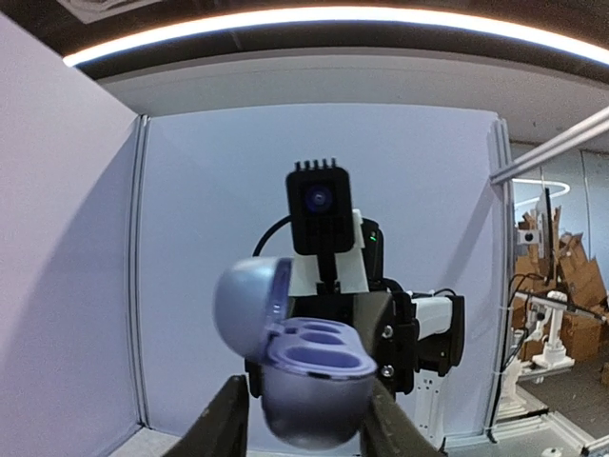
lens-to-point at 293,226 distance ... 18.1 cm.
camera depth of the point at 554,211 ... 329.3 cm.
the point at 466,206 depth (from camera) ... 76.9 cm.
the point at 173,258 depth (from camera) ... 84.5 cm.
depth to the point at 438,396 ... 47.2 cm.
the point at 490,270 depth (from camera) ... 74.9 cm.
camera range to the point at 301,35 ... 228.6 cm.
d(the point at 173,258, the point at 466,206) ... 79.8 cm.
